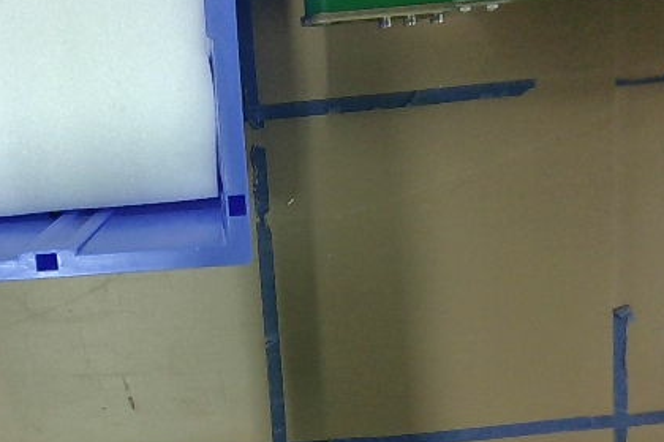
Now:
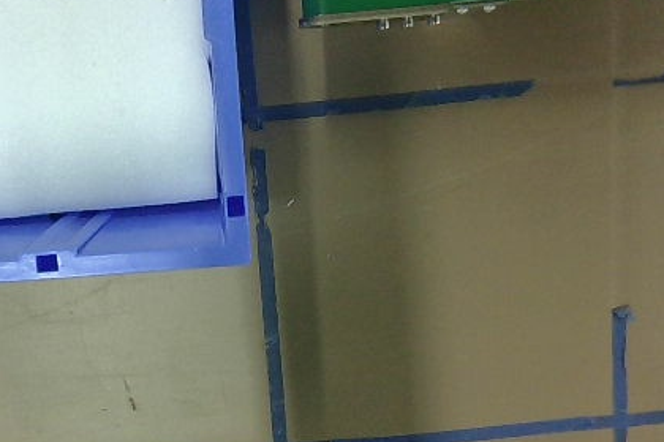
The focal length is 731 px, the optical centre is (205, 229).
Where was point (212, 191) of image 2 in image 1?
[212, 190]
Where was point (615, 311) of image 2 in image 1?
[616, 312]
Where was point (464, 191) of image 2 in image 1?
[465, 191]
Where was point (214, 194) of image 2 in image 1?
[214, 193]
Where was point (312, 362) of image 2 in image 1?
[312, 361]
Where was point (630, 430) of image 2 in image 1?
[630, 430]
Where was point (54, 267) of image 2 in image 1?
[54, 266]
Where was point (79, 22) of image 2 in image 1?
[80, 19]
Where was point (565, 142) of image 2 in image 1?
[566, 142]
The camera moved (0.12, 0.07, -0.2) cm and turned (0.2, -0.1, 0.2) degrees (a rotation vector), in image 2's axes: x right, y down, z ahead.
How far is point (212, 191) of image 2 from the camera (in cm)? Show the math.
In image 1: (212, 190)
Lens distortion: small
Without the rotation = (212, 190) rotated by (-0.2, 0.1, -0.2) degrees = (213, 193)
Disparity in y = 193 - 191 = 2 px, too small to triangulate
Depth by eye ≈ 43.9 cm
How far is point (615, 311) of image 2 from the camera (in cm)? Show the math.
In image 1: (616, 312)
Lens distortion: small
Without the rotation = (616, 312) rotated by (-0.2, 0.1, -0.2) degrees = (618, 313)
Disparity in x = 618 - 615 = 3 px, too small to triangulate
Depth by eye ≈ 48.2 cm
